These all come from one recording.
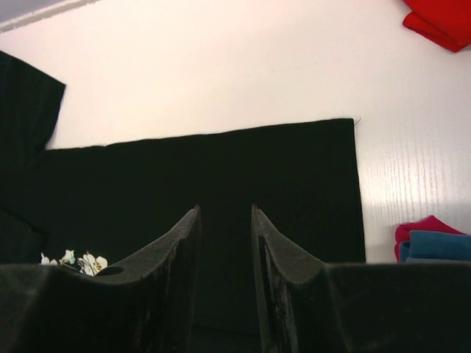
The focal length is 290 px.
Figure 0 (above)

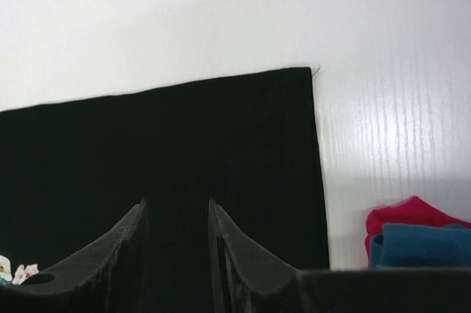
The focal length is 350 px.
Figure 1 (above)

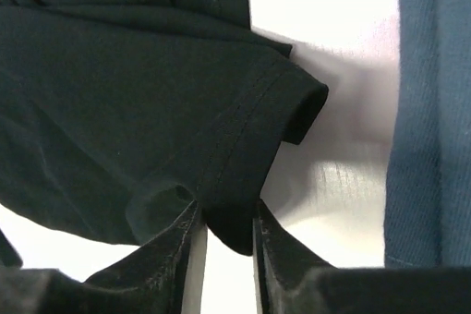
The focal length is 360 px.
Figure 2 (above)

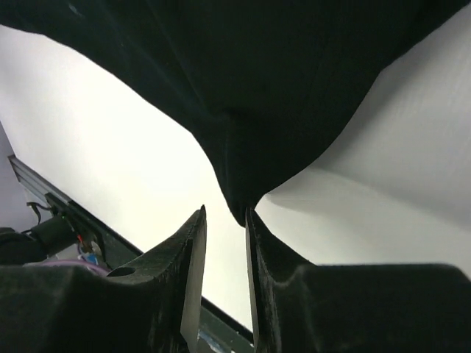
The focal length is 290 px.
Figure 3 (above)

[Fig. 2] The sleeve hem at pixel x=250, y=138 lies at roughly 14 cm from the camera.
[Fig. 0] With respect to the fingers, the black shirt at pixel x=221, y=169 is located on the left.
